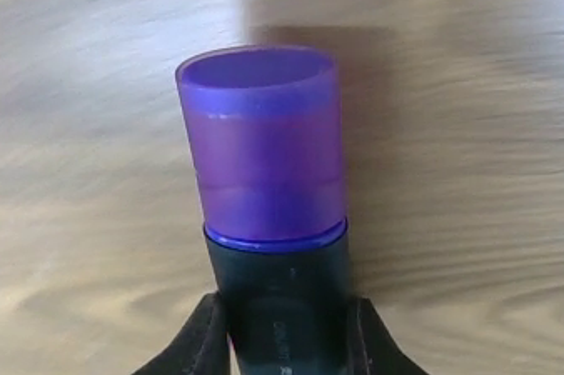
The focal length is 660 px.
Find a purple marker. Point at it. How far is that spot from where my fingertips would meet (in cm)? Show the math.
Where the fingertips would meet: pixel (293, 311), depth ≈ 14.9 cm
Purple marker: pixel (261, 105), depth ≈ 10.1 cm
Ahead = object depth - fingertip depth = 10.1 - 14.9 = -4.8 cm
Right of the fingertips ≈ -0.3 cm
Down from the fingertips ≈ -3.8 cm
Distance = √(ahead² + right² + down²) = √((-4.8)² + (-0.3)² + (-3.8)²) = 6.1 cm
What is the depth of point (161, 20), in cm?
12.3
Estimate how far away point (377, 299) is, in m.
0.156
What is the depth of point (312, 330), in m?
0.135
